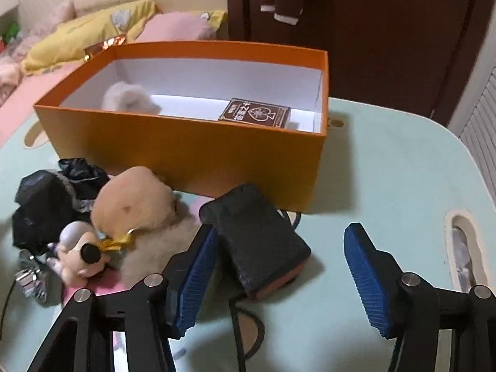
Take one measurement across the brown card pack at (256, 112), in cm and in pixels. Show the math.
Actual size ≈ 5.5 cm
Opposite edges: (224, 108), (288, 117)
Size in the image = sqrt((288 - 224)^2 + (117 - 108)^2) = 65 px
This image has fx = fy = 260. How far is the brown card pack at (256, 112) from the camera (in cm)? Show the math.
Depth = focal length * actual size / size in the image = 260 * 5.5 / 65 = 22.0 cm
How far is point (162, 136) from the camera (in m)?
0.138
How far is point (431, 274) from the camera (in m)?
0.140
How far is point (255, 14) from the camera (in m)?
0.738
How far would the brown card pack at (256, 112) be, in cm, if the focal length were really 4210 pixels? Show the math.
Depth = focal length * actual size / size in the image = 4210 * 5.5 / 65 = 356.2 cm
